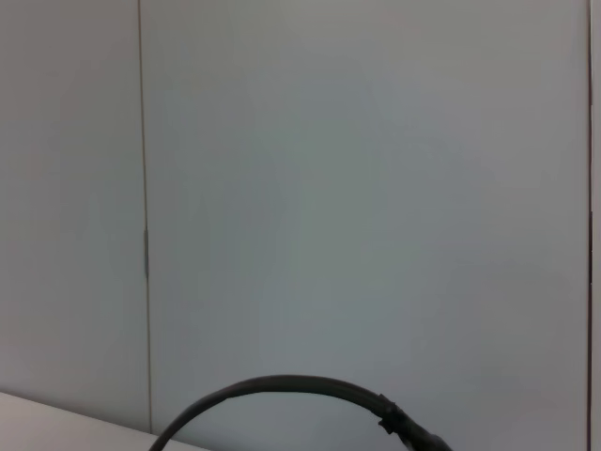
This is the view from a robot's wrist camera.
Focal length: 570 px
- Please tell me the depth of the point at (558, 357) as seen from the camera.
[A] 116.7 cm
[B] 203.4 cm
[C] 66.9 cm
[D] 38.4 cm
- D
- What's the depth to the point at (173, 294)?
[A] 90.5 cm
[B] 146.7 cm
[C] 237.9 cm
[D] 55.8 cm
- D
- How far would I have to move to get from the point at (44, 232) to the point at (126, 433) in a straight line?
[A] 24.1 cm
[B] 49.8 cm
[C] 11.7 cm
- A
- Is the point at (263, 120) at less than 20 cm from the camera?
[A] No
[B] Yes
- A
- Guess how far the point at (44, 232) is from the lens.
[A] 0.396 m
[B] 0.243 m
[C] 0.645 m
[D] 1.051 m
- C
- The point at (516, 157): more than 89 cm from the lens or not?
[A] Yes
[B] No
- B
